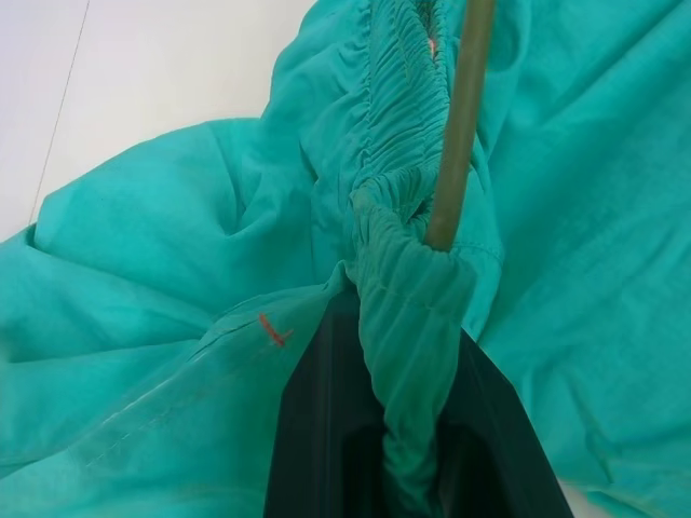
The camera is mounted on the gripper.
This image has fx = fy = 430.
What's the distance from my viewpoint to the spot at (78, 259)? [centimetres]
Around 16.1 centimetres.
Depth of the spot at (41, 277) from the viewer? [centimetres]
Around 15.5 centimetres.
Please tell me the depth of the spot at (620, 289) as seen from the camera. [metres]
Around 0.120 metres.
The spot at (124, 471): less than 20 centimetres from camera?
Yep.
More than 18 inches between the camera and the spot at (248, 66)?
Nope.
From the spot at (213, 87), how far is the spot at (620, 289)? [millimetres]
Around 195 millimetres.
